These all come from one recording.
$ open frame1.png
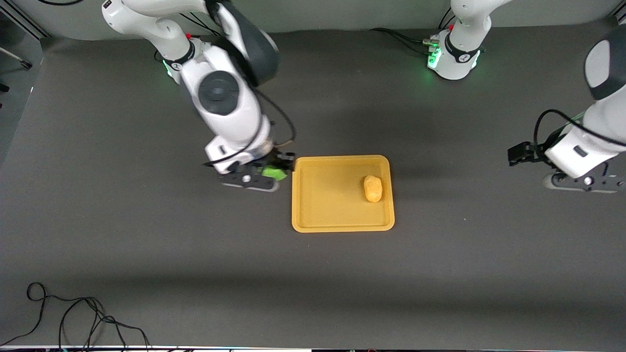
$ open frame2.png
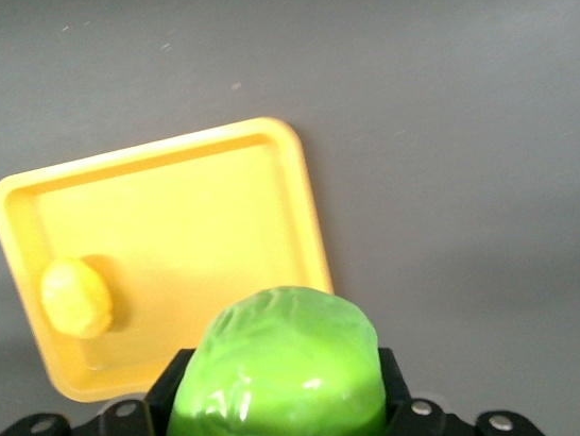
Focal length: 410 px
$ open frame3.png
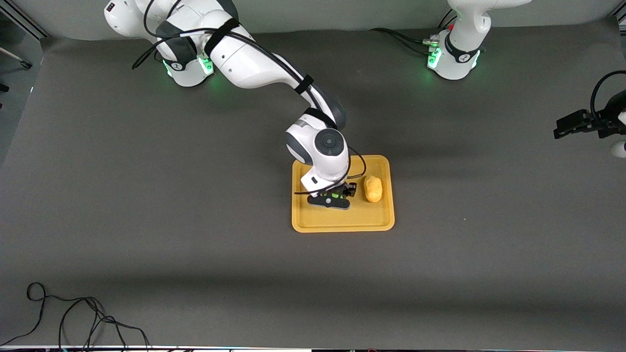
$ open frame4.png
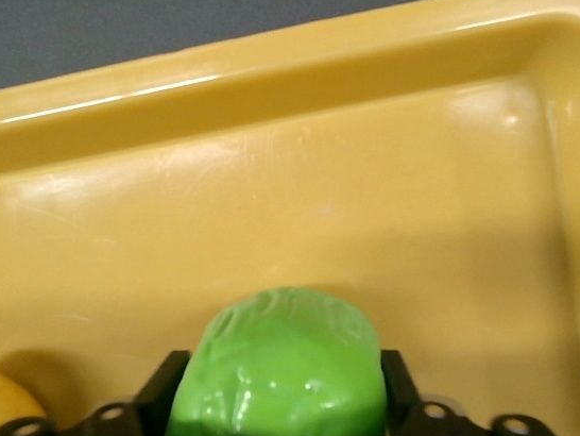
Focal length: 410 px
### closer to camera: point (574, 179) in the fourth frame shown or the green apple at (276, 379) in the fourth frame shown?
The green apple at (276, 379) in the fourth frame shown.

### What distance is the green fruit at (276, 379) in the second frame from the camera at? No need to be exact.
0.11 metres.

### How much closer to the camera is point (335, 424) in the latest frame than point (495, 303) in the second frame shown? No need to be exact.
0.33 metres.

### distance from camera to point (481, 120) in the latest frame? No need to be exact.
0.17 metres.

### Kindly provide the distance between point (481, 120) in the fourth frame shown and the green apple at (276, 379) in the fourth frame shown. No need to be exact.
0.13 metres.

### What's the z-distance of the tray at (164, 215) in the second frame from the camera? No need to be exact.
0.44 metres.

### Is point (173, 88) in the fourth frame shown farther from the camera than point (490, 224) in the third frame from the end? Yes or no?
No.

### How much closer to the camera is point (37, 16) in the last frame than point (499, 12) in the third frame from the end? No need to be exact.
0.20 metres.

